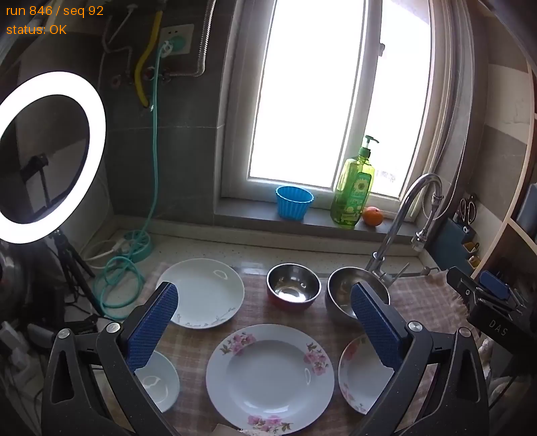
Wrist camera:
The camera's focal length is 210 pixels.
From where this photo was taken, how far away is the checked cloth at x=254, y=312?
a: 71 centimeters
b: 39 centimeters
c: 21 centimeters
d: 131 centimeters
b
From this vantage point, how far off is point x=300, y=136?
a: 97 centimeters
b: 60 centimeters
b
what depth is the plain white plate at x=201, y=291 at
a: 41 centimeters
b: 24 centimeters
a
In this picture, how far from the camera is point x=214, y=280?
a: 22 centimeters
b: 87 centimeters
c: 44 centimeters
c
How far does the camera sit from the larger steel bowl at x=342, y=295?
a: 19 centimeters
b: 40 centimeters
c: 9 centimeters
b
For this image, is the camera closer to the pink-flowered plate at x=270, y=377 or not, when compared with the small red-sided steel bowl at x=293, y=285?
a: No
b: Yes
b
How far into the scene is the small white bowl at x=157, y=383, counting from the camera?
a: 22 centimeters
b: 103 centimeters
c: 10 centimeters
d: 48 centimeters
a
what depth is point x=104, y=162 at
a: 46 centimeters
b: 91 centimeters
a
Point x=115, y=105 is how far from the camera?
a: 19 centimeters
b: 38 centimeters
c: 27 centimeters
b
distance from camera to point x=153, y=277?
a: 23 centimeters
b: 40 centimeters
b
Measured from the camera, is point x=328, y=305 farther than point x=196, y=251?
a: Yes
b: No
b
